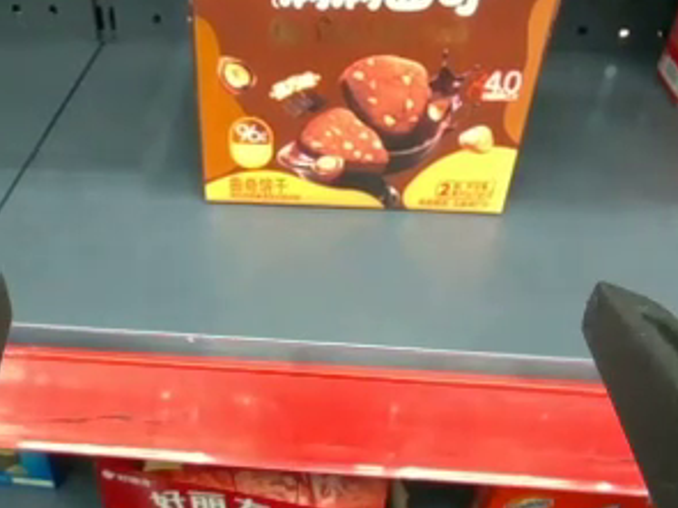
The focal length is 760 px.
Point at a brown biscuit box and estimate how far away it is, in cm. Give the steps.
Position in the image: (373, 12)
Edges: (196, 62), (541, 62)
Span in the image = 541 - 196 = 345 px
True span ≈ 13.3 cm
Depth = focal length · true span / span in the image = 760 · 13.3 / 345 = 29.3 cm
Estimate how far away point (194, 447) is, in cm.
28.4
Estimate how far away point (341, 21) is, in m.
0.278
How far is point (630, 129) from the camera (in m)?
0.399
